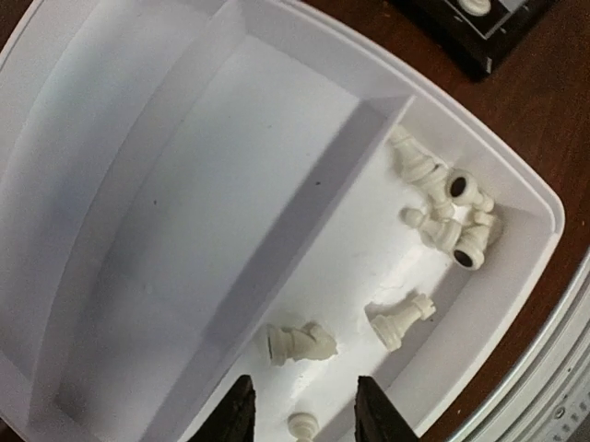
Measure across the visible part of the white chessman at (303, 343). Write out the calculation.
True size ~ 3.2 cm
Edges: (268, 345), (336, 342)
Size in pixels = sqrt((336 - 268)**2 + (345 - 342)**2) = 68 px
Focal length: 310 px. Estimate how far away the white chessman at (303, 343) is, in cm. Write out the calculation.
Depth = focal length * true size / size in pixels = 310 * 3.2 / 68 = 14.6 cm
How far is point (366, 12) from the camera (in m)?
0.129
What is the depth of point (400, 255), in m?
0.136
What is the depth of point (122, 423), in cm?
14.5
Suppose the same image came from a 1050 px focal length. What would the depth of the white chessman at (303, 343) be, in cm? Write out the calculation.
Depth = focal length * true size / size in pixels = 1050 * 3.2 / 68 = 49.4 cm
